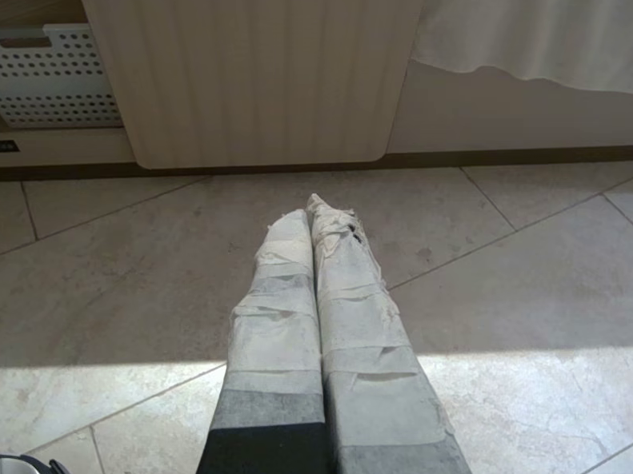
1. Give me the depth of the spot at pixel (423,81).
77.3 centimeters
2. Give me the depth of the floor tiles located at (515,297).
82.1 centimeters
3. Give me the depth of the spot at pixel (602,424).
72.3 centimeters
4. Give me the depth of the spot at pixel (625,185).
95.7 centimeters
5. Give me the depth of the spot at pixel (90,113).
84.2 centimeters
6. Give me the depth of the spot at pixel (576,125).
88.8 centimeters
